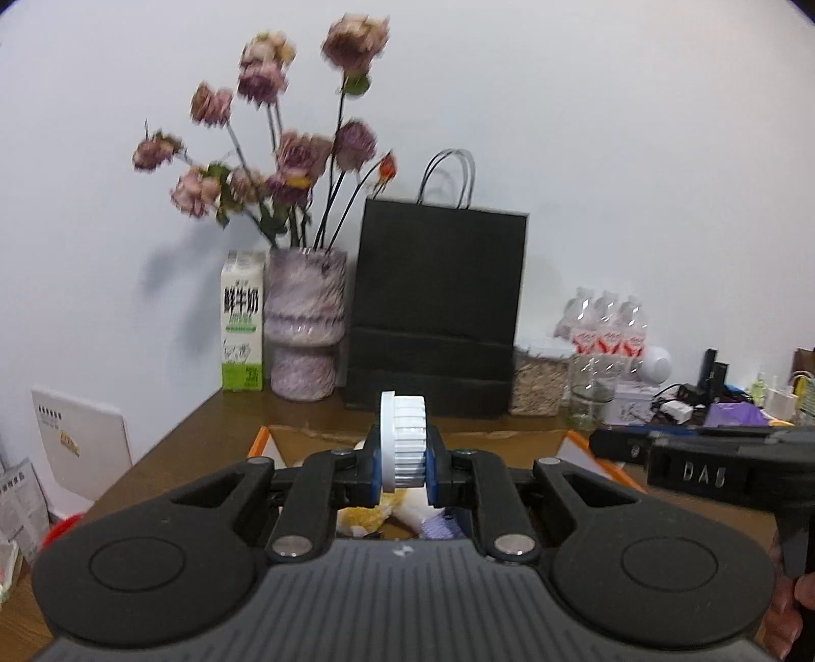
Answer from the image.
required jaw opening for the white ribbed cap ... 1.4 centimetres
